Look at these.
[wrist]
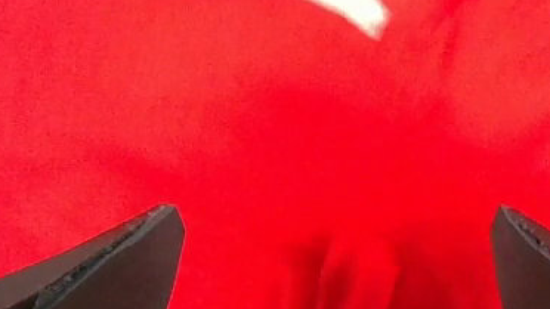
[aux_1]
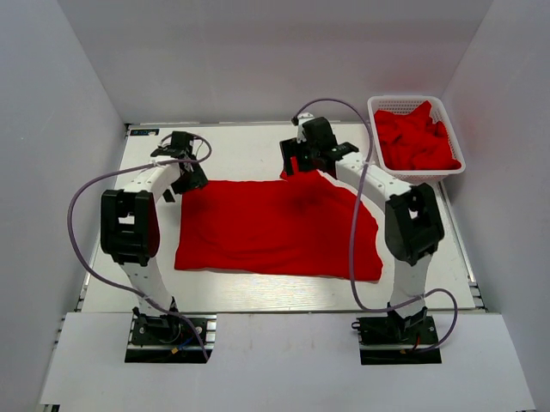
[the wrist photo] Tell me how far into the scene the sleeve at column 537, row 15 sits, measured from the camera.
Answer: 9.4 in.
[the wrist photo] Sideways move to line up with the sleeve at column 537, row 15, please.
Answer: Right by 3.1 in.
